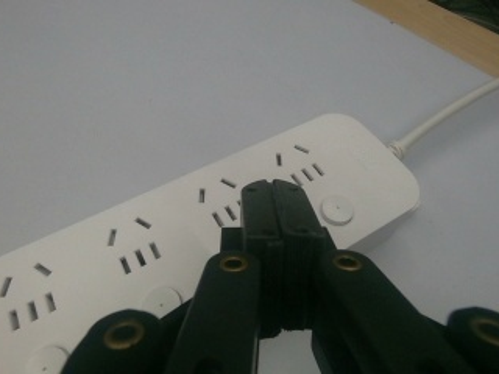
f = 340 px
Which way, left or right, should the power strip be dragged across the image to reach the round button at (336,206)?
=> Right.
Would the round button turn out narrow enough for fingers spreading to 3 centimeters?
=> Yes.
